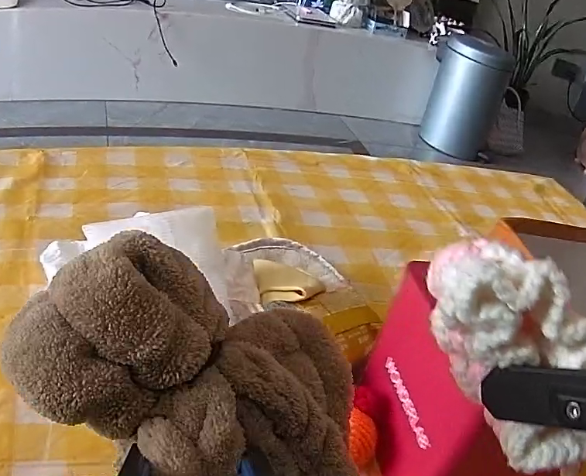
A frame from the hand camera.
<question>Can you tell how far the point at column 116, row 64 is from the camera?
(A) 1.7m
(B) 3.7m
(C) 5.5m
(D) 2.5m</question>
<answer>A</answer>
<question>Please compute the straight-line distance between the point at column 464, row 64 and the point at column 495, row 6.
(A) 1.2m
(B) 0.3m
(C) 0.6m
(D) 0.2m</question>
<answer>C</answer>
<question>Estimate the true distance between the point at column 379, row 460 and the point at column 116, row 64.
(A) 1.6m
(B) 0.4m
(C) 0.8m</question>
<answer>A</answer>
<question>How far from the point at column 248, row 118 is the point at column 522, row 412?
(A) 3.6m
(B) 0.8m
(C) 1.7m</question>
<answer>C</answer>
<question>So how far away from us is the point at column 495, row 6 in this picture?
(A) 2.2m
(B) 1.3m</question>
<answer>A</answer>
